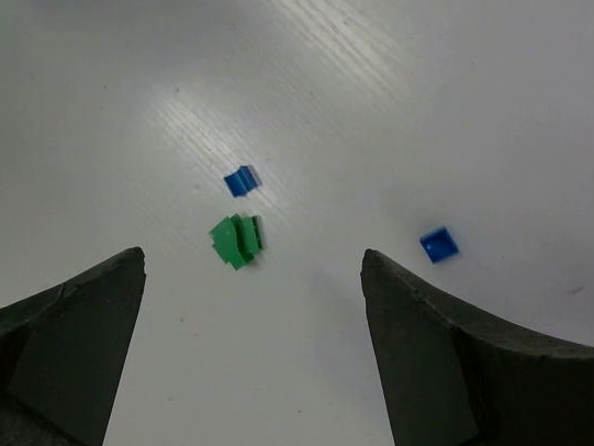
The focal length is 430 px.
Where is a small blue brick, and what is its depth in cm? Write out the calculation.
Pixel: (439, 245)
Opposite edges: (432, 232), (446, 259)
Apparent span = √((446 − 432)² + (259 − 232)²) = 30 px
Actual span ≈ 1.7 cm
Depth = focal length × actual span / apparent span = 430 × 1.7 / 30 = 24.4 cm
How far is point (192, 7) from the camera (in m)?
0.29
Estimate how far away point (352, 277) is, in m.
0.27
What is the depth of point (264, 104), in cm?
28.1
